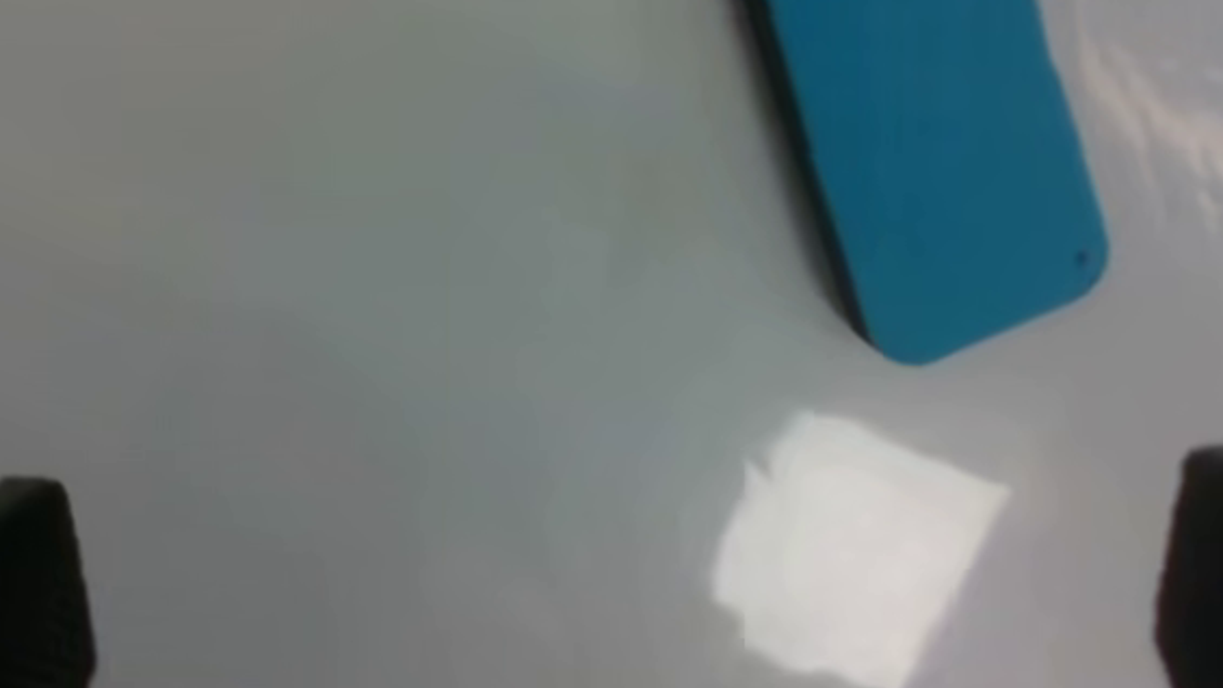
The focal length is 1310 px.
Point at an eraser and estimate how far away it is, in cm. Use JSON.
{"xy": [912, 42], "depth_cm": 24.4}
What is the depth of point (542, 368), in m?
0.26
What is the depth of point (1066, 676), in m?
0.30
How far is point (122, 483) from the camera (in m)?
0.26
